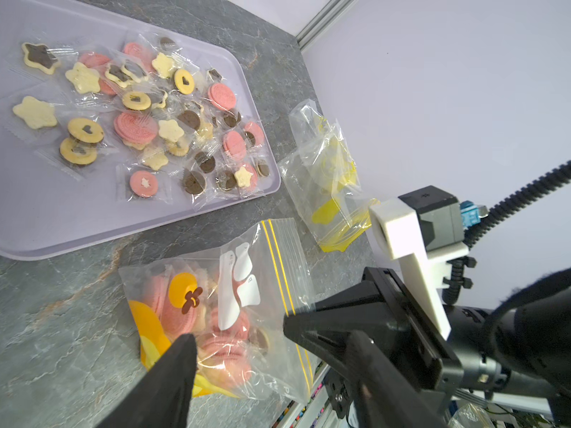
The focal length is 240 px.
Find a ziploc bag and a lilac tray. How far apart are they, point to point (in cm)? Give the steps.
Ziploc bag: at (317, 170), depth ≈ 43.1 cm
Lilac tray: at (41, 214), depth ≈ 22.1 cm
Gap across the image ≈ 30.7 cm
Depth gap = 43.1 - 22.1 = 21.0 cm
Total distance = √(gap across the image² + depth gap²) = √(30.7² + 21.0²) = 37.2 cm
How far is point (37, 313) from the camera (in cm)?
20.7
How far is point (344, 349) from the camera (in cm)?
16.0
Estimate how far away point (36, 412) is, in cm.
19.2
